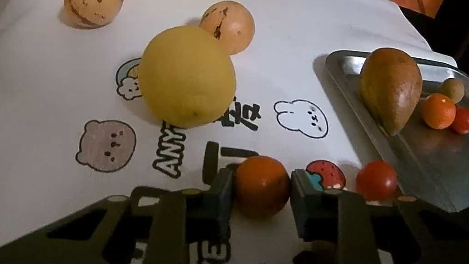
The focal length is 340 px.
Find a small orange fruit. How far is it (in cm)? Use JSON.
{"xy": [261, 186], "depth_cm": 13.7}
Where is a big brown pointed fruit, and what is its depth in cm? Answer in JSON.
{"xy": [391, 89], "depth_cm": 23.2}
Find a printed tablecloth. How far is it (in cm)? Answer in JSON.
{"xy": [7, 99], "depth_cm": 16.7}
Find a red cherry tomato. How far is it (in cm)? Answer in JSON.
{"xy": [462, 120], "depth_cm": 26.2}
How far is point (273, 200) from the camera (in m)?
0.138
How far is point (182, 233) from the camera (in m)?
0.075
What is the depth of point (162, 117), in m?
0.180
